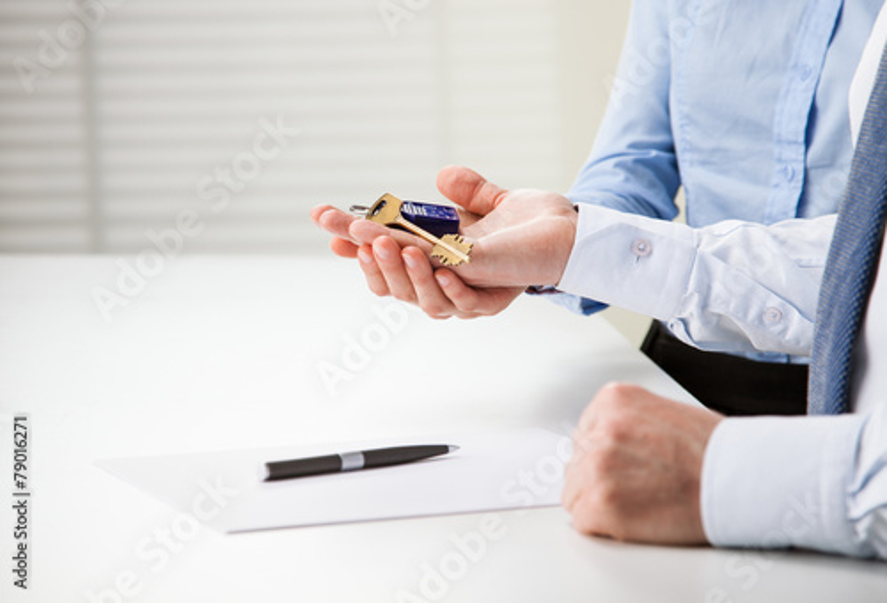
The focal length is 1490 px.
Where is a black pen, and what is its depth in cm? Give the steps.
Location: (353, 462)
Edge pixels: (265, 472), (458, 447)
Apparent span = sqrt((458 - 265)^2 + (472 - 447)^2) = 195 px
Physical span ≈ 13.3 cm
Distance from the camera = focal length * physical span / apparent span = 1490 * 13.3 / 195 = 101.6 cm
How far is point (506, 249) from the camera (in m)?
1.249
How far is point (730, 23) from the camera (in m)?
1.503
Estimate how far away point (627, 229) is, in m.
1.265
